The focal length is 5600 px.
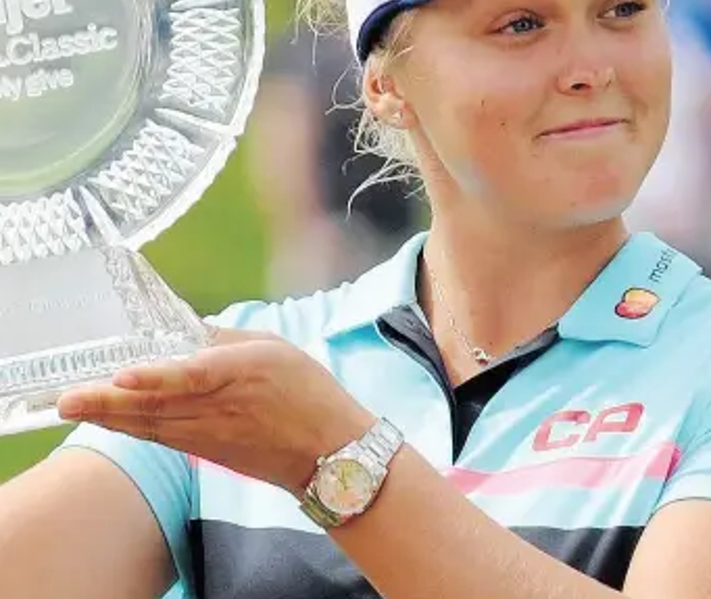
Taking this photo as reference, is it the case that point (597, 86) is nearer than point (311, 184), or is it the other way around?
point (597, 86)

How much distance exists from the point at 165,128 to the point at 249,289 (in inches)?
912

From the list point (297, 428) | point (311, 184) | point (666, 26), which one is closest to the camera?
point (297, 428)

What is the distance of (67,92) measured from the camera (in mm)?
5228

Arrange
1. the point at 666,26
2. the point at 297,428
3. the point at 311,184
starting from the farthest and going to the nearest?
the point at 311,184, the point at 666,26, the point at 297,428

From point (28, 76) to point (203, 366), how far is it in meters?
0.66

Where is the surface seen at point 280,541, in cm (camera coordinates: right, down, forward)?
(-7, 23, 542)

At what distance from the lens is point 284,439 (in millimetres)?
4747

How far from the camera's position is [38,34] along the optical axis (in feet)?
17.0

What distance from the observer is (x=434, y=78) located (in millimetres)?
5562

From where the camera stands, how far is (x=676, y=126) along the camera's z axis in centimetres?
2010

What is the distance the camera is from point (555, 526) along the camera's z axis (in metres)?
5.15

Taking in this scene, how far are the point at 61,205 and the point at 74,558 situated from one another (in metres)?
0.47

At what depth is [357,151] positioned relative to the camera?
22.0 feet

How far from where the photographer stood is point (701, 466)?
5.08 metres

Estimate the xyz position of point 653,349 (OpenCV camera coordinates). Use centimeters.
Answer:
(28, 5, 535)

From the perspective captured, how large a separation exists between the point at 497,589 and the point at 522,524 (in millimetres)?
456

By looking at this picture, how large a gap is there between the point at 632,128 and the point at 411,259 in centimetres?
59

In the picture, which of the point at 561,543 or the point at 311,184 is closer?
the point at 561,543

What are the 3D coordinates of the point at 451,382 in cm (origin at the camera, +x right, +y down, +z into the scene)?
(10, 8, 558)

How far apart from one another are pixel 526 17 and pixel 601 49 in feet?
0.34

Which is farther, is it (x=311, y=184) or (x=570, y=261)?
(x=311, y=184)

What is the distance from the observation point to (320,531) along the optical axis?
538cm
